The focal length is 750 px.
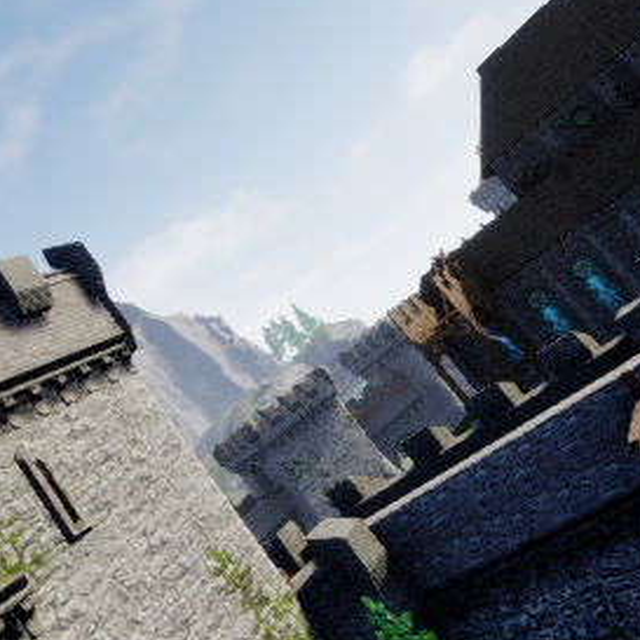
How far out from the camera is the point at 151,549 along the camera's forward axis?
1976 cm

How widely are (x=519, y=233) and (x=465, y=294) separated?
609 centimetres

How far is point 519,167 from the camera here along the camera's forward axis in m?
48.2

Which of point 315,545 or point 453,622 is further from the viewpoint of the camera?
point 453,622

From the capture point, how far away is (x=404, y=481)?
94.4 ft

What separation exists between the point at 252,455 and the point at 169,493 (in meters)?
54.4

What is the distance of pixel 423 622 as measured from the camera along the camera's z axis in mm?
24965

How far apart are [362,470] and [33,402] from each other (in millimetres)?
59410

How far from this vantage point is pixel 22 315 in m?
20.3

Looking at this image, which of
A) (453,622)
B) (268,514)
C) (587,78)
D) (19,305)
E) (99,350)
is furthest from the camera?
(268,514)

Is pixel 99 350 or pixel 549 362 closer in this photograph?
pixel 99 350

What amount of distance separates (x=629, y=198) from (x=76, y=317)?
3256 centimetres

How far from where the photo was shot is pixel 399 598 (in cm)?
2406

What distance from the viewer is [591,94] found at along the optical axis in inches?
1800

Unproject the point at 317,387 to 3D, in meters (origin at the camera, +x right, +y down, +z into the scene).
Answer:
(-0.85, 6.69, 77.01)

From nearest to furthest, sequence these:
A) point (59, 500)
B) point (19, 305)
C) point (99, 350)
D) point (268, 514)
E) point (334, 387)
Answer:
point (59, 500)
point (19, 305)
point (99, 350)
point (268, 514)
point (334, 387)

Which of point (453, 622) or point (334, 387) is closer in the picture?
point (453, 622)

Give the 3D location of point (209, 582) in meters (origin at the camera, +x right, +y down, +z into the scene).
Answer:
(-3.13, 7.08, 20.61)

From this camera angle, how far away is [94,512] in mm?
19094

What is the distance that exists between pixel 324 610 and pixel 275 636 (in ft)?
7.35

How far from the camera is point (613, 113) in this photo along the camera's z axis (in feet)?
150

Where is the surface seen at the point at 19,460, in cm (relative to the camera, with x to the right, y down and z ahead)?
(-763, 358, 1818)

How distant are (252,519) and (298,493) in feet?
17.2
